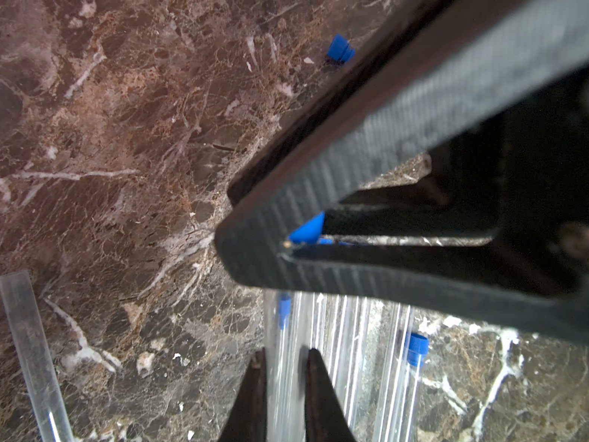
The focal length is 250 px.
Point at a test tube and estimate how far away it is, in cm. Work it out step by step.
Location: (15, 285)
Opposite edges: (21, 368), (51, 359)
Size in the image = sqrt((51 - 21)**2 + (368 - 359)**2) = 31 px
Physical size ~ 2.1 cm
Distance from the camera = focal length * physical size / size in the image = 250 * 2.1 / 31 = 16.9 cm
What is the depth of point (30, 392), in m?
0.176
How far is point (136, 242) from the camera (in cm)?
19.0
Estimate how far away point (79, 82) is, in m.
0.194
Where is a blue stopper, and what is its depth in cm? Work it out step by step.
Location: (418, 351)
Opposite edges: (415, 366), (420, 335)
Size in the image = sqrt((420 - 415)**2 + (366 - 335)**2) = 31 px
Physical size ~ 2.3 cm
Distance from the camera = focal length * physical size / size in the image = 250 * 2.3 / 31 = 18.5 cm
